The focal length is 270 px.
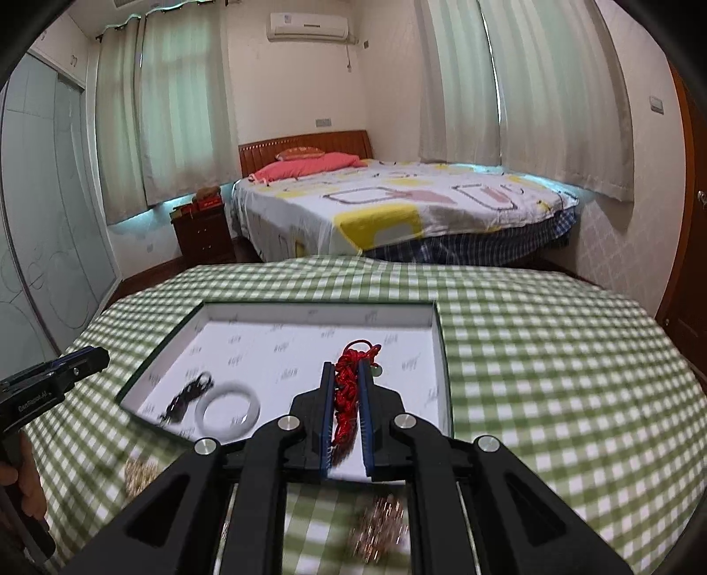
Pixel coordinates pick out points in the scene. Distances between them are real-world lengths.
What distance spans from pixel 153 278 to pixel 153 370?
232.0cm

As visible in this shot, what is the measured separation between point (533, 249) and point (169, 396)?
129.2 centimetres

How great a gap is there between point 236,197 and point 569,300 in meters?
2.232

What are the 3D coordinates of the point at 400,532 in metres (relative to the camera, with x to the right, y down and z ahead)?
(0.035, 0.145, 0.122)

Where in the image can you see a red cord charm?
(346, 393)

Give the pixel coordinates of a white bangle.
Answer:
(227,409)

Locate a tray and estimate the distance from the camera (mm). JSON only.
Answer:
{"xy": [294, 369], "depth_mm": 285}

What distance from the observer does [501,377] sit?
9.29 inches

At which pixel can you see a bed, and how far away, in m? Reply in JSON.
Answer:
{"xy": [398, 208], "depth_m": 0.607}

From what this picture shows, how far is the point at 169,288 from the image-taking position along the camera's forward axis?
1.721 feet

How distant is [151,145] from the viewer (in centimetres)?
156.9

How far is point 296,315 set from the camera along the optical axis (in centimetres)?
34.9

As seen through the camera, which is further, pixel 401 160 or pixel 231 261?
pixel 401 160

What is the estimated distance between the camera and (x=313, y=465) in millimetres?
61

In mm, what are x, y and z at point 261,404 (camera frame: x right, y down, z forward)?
(-81, 99, 246)

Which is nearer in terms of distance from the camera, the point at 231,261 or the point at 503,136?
the point at 503,136

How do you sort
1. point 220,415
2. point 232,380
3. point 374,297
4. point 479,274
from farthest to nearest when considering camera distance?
point 479,274 > point 374,297 > point 232,380 > point 220,415

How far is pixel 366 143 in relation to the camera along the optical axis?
258.8 cm

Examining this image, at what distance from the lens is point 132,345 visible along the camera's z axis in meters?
0.349

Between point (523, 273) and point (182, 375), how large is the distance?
23.36 inches

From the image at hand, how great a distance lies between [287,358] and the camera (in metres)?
0.299
